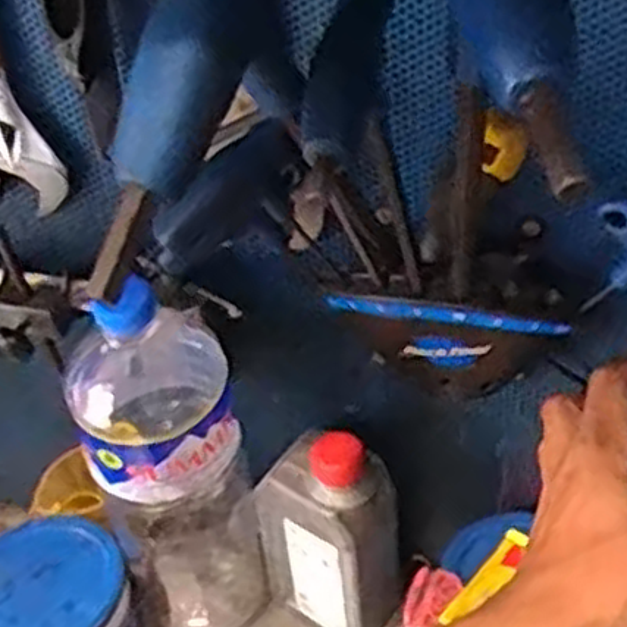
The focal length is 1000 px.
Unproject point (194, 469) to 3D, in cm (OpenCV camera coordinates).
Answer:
(-6.6, 8.7, 55.7)

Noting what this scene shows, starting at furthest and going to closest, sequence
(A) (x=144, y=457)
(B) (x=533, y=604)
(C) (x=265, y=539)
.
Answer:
(C) (x=265, y=539), (A) (x=144, y=457), (B) (x=533, y=604)

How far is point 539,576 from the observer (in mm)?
415

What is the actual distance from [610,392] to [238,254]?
212mm

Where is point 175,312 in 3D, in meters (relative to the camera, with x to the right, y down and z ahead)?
(-0.080, -0.001, 0.585)

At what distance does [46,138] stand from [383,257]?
8.58 inches

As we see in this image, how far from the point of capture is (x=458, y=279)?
0.480 meters

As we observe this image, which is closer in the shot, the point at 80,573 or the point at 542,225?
the point at 542,225

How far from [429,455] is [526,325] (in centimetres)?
16.0

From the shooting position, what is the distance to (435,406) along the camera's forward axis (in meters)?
0.617

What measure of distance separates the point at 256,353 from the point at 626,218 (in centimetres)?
25.3

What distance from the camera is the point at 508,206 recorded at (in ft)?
1.654

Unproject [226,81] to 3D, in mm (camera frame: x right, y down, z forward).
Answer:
(-26, -71, 307)

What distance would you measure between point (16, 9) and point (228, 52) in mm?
272

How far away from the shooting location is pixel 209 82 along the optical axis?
0.990 feet

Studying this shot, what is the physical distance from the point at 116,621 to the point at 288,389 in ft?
0.607

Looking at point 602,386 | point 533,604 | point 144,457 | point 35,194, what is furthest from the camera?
point 35,194

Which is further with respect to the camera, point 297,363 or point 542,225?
point 297,363

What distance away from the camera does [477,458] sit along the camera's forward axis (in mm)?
632

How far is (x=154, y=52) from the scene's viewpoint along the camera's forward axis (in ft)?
0.976

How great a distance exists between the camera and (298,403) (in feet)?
2.111

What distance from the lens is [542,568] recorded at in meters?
0.417

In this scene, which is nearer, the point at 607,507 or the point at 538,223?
the point at 607,507
